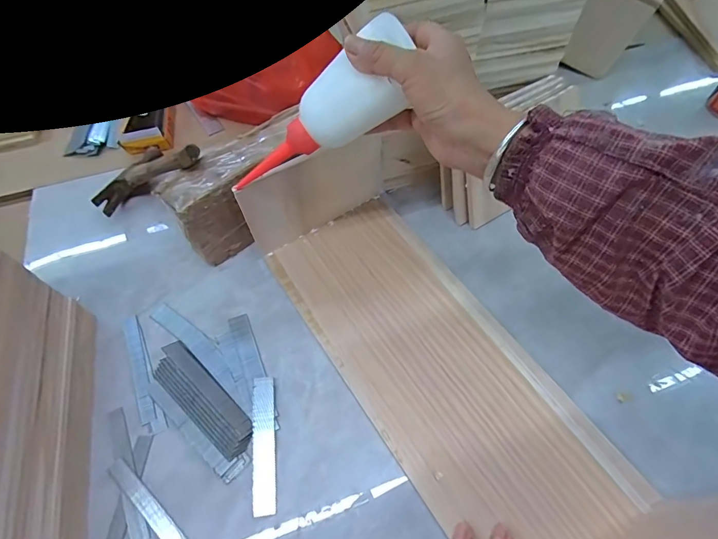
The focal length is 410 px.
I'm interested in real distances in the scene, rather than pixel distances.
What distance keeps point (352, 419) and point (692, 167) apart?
0.302 metres

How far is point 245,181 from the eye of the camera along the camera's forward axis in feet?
1.163

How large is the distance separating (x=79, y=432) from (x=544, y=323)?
0.435m

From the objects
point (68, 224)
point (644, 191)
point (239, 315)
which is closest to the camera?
point (644, 191)

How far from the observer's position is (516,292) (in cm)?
41.9

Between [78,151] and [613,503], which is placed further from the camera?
[78,151]

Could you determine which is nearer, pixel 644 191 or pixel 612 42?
pixel 644 191

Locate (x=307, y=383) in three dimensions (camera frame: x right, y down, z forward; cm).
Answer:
(-4.8, 10.7, 38.1)

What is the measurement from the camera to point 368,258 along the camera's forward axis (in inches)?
17.43

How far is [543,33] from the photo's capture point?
397 mm

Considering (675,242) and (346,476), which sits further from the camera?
(346,476)

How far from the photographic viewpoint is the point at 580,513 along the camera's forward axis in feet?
1.025

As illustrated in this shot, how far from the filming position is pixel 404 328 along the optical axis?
1.305 ft

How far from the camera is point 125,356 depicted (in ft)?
1.316

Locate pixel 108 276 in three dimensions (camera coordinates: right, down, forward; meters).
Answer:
(-0.277, 0.008, 0.453)

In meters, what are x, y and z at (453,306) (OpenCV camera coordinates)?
(0.095, 0.037, 0.407)

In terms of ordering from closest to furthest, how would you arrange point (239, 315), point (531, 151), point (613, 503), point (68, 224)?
point (531, 151)
point (613, 503)
point (239, 315)
point (68, 224)

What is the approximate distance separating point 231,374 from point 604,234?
32.5 cm

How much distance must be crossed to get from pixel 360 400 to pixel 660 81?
0.668 meters

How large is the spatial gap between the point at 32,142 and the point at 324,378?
526mm

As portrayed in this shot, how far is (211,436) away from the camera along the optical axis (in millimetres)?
350

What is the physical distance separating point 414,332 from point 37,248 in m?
0.443
